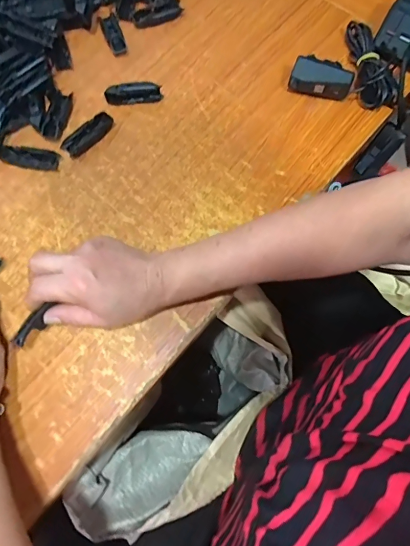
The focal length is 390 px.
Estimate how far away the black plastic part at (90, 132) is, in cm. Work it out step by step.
Edges: (66, 152), (110, 116)
Real size ~ 6.5 cm
Size in pixels = sqrt((110 - 66)**2 + (152 - 116)**2) = 57 px
Depth = focal length * real size / size in pixels = 390 * 6.5 / 57 = 44.5 cm
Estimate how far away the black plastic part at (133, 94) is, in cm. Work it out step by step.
Edges: (104, 95), (160, 91)
Real size ~ 6.7 cm
Size in pixels = sqrt((160 - 104)**2 + (95 - 91)**2) = 56 px
Depth = focal length * real size / size in pixels = 390 * 6.7 / 56 = 46.7 cm
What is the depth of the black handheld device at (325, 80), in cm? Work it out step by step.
Edges: (292, 70), (351, 87)
Real size ~ 7.3 cm
Size in pixels = sqrt((351 - 292)**2 + (87 - 70)**2) = 61 px
Depth = focal length * real size / size in pixels = 390 * 7.3 / 61 = 46.7 cm
